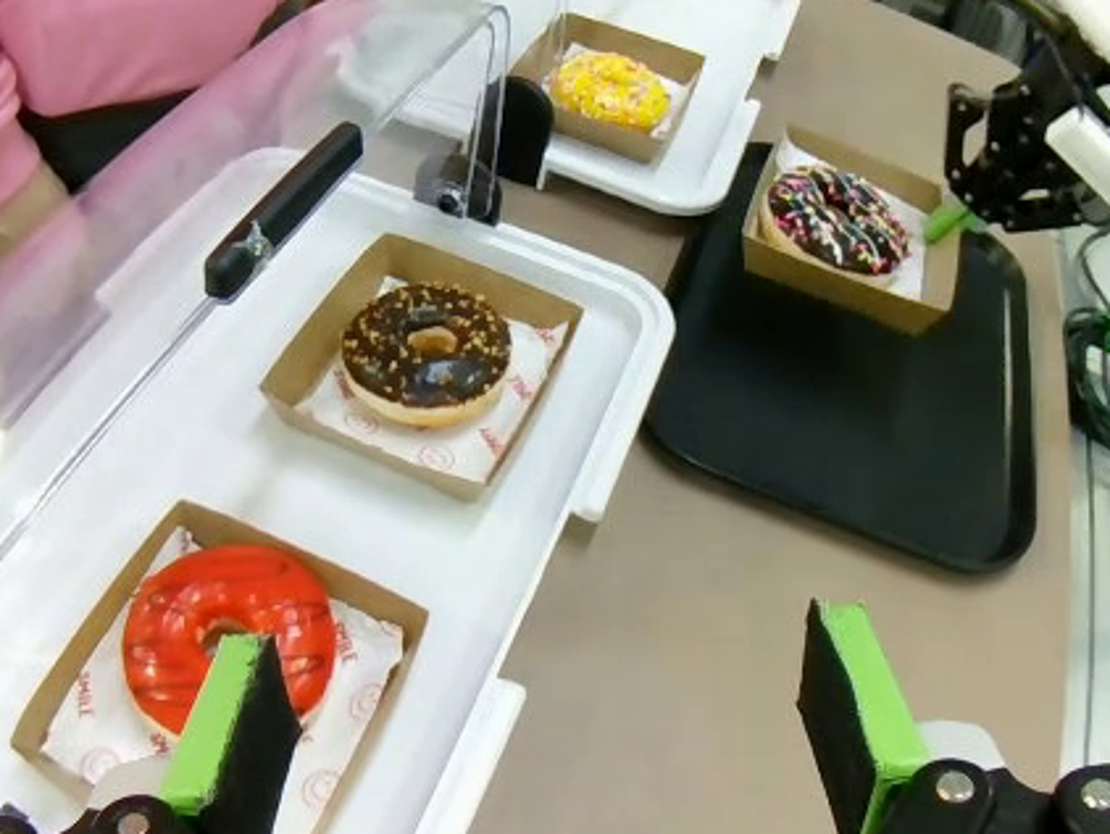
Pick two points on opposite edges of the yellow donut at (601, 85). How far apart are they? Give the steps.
Physical size ≈ 9.0 cm
Edges: (557, 75), (670, 101)
Size in pixels = sqrt((670 - 557)^2 + (101 - 75)^2) = 116 px
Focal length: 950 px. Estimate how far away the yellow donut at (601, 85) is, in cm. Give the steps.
Depth = focal length * physical size / size in pixels = 950 * 9.0 / 116 = 73.7 cm
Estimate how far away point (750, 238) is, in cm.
57.2
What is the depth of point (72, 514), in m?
0.432
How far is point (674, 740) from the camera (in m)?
0.408
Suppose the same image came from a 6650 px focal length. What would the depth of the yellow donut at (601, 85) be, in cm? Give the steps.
Depth = focal length * physical size / size in pixels = 6650 * 9.0 / 116 = 515.9 cm
